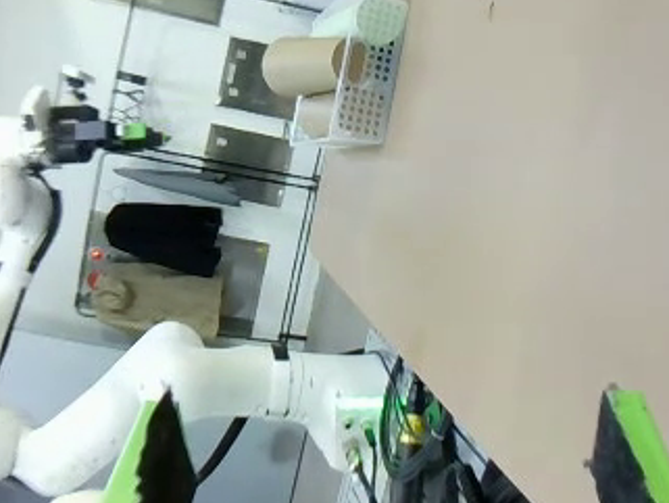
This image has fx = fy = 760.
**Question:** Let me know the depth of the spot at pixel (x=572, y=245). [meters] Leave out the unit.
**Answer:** 0.49

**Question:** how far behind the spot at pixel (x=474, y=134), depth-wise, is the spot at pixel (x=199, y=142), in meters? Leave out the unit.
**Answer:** 3.47

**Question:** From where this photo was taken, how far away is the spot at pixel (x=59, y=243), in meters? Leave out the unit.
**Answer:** 4.09

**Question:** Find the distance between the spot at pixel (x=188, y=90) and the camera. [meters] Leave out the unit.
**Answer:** 4.08

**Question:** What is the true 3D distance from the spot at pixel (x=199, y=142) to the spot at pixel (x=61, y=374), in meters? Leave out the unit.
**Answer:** 1.50

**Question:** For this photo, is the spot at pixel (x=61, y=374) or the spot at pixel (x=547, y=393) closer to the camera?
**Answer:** spot at pixel (x=547, y=393)

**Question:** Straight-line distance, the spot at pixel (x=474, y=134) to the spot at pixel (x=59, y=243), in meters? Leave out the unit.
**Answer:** 3.81

